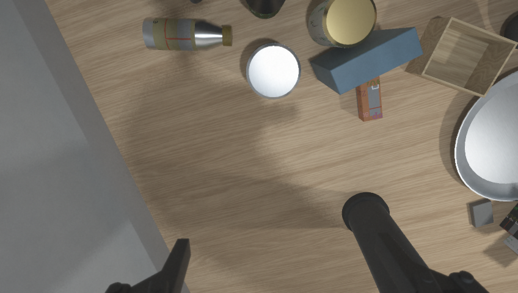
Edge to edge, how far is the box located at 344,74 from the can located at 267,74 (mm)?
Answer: 28
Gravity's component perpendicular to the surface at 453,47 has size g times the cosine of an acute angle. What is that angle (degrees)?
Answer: 0
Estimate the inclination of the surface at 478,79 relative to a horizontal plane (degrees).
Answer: 90
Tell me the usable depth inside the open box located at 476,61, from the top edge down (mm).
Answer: 51
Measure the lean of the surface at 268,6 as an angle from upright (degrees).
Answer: 25
